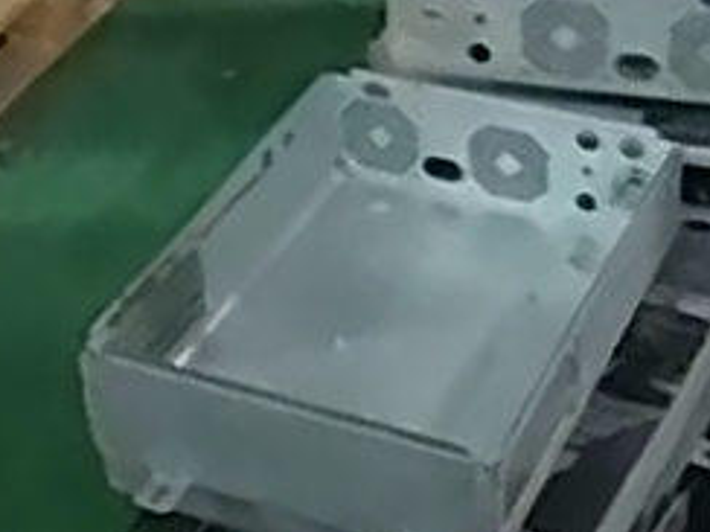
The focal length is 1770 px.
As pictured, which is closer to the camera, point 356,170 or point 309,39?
point 356,170

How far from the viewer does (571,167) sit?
1.46 meters

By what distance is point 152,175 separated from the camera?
7.734 feet

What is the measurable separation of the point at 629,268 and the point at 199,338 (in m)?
0.34

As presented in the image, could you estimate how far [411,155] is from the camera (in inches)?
59.01

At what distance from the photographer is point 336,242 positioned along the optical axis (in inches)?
57.66

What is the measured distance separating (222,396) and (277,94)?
1186 millimetres

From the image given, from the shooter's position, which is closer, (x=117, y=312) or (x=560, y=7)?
(x=117, y=312)

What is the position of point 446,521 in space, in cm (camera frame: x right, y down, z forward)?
(6.1, 17.1, 118.1)

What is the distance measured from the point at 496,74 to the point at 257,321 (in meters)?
0.28

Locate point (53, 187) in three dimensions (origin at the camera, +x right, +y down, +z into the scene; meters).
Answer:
(-0.377, -0.098, 2.228)

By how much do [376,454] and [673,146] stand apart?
0.41 metres

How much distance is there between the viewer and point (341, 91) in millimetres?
1500

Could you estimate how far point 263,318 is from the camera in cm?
138.4

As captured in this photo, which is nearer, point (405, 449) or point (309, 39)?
point (405, 449)

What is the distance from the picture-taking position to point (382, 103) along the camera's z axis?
1490 mm

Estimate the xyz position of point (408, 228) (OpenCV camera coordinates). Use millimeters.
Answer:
(45, -32, 1484)

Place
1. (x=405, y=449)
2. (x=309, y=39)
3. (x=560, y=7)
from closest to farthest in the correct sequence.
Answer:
(x=405, y=449) < (x=560, y=7) < (x=309, y=39)

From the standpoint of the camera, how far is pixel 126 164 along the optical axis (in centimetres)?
237.7

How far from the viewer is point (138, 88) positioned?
2508 millimetres

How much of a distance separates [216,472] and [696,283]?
46.5 centimetres

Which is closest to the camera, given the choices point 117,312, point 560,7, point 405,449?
point 405,449

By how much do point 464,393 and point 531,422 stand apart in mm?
146
